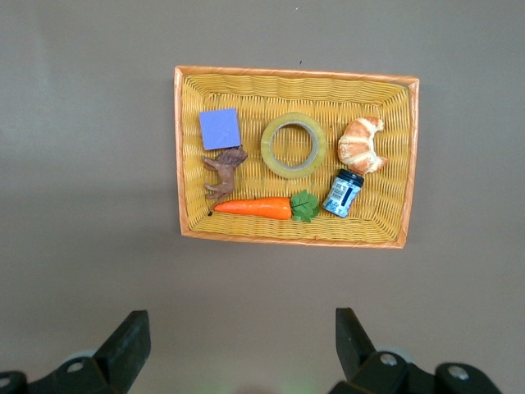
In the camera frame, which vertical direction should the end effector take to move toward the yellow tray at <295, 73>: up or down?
up
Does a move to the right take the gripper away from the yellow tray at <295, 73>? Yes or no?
no
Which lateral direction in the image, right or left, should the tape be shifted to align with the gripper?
left
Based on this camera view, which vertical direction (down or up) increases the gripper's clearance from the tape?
down
